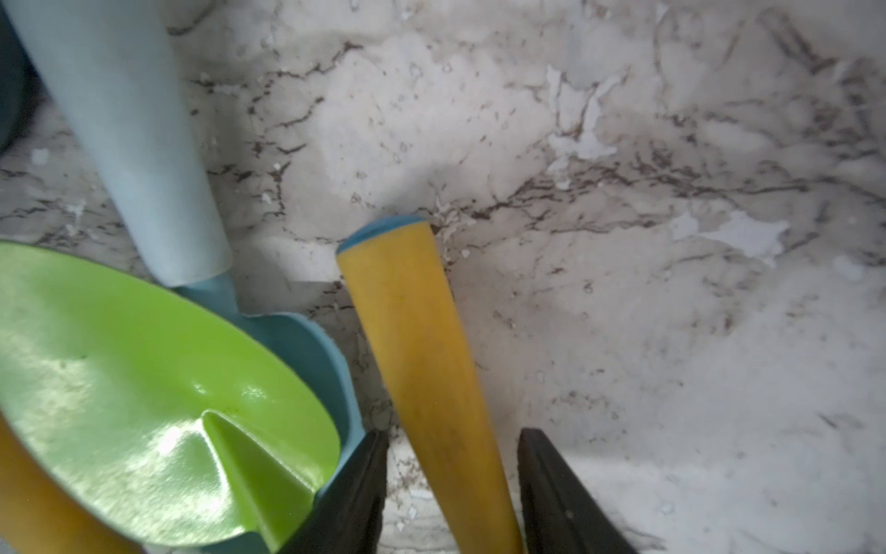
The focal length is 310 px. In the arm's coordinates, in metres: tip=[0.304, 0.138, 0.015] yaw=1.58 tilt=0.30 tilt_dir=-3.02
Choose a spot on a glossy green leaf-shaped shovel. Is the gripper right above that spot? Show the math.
Glossy green leaf-shaped shovel: pixel (170, 424)
Going straight down, the gripper lands at: (447, 428)
Offset right in the picture ≈ -0.082 m
Offset up in the picture ≈ 0.010 m
Picture right, in the arm's axes = (cos(yaw), sin(yaw)) = (cos(1.58), sin(1.58)) = (-0.009, 1.000)
Picture up, in the arm's axes = (-sin(yaw), cos(yaw)) = (-1.000, -0.009)
Move = offset right · picture right + offset up · picture up = -0.082 · (-0.009, 1.000) + 0.010 · (-1.000, -0.009) = (-0.009, -0.082) m
New position = tip + move = (0.304, 0.138) + (-0.009, -0.082) = (0.295, 0.056) m
Length of the move = √((-0.009)² + (-0.082)²) = 0.082 m
Lined up (within 0.02 m)? 0.082 ≥ 0.02, so no
